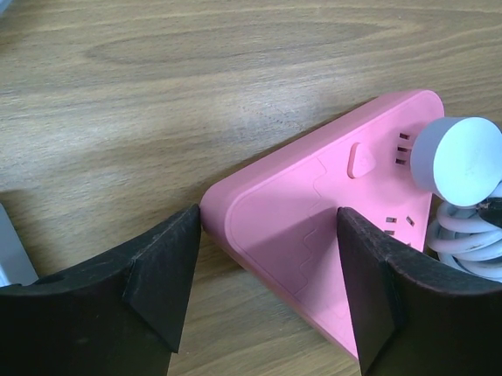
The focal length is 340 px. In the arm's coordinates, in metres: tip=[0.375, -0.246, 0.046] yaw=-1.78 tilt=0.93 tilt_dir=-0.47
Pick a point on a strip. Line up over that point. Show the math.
Strip: pixel (289, 215)
Going straight down, the gripper lands at: (268, 213)
Gap right in the image ≈ 0.004 m
Gap up in the image ≈ 0.001 m
Image right, in the arm's axes = (cos(yaw), sin(yaw)) = (cos(-1.78), sin(-1.78)) = (-0.208, -0.978)
Image up, in the arm's axes = (-sin(yaw), cos(yaw)) = (0.978, -0.208)
Move = gap right × image right + gap up × image up = 0.004 × (-0.208, -0.978) + 0.001 × (0.978, -0.208) = (0.000, -0.004) m
New position = tip + move = (0.375, -0.246) + (0.000, -0.004) = (0.375, -0.250) m
Length of the move = √(0.000² + (-0.004)²) = 0.004 m
Lined up to begin with (within 0.02 m)? 0.004 < 0.02, so yes
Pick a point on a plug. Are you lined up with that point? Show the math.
Plug: pixel (459, 158)
Going straight down, the gripper lands at: (268, 213)
Gap right in the image ≈ 0.067 m
Gap up in the image ≈ 0.022 m
Image right, in the arm's axes = (cos(yaw), sin(yaw)) = (cos(-1.78), sin(-1.78)) = (-0.208, -0.978)
Image up, in the arm's axes = (-sin(yaw), cos(yaw)) = (0.978, -0.208)
Move = gap right × image right + gap up × image up = 0.067 × (-0.208, -0.978) + 0.022 × (0.978, -0.208) = (0.008, -0.070) m
New position = tip + move = (0.375, -0.246) + (0.008, -0.070) = (0.383, -0.316) m
Length of the move = √(0.008² + (-0.070)²) = 0.070 m
Lined up (within 0.02 m)? 0.070 ≥ 0.02, so no
